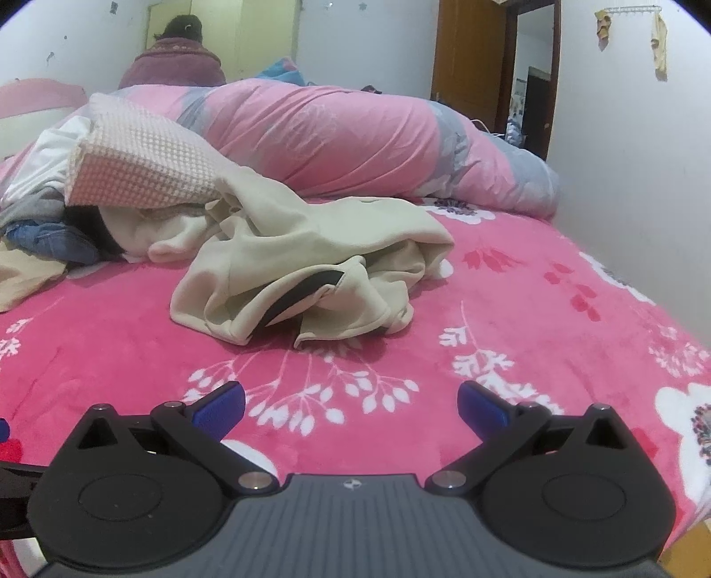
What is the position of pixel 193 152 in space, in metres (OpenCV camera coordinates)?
(-0.285, -0.275, 0.499)

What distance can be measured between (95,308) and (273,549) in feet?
1.571

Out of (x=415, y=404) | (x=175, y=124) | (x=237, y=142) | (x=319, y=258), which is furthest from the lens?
(x=237, y=142)

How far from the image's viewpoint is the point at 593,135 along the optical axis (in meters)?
1.264

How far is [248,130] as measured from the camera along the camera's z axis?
62.2cm

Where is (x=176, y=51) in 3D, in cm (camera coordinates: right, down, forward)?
(-63.6, -91.7, 80.2)

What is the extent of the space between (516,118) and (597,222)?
5.120 ft

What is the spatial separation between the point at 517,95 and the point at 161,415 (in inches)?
124.54

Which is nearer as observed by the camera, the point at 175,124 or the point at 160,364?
the point at 160,364

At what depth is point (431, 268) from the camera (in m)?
0.460

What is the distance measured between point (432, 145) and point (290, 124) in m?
0.351

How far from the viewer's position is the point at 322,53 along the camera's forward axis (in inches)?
76.57

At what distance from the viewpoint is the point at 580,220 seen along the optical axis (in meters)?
1.480

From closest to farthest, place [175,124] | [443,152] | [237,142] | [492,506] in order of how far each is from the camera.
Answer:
[492,506]
[175,124]
[237,142]
[443,152]

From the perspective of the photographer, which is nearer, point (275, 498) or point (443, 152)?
point (275, 498)

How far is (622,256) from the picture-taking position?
1.181m

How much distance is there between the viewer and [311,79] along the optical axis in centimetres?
204.9

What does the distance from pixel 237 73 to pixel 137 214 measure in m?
1.822

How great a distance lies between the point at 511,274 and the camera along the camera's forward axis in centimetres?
54.8

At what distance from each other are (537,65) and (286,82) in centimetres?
266.9

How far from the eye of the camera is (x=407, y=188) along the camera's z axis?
31.77 inches

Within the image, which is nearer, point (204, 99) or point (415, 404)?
point (415, 404)

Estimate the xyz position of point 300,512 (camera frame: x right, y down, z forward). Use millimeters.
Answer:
(-9, 35, 49)
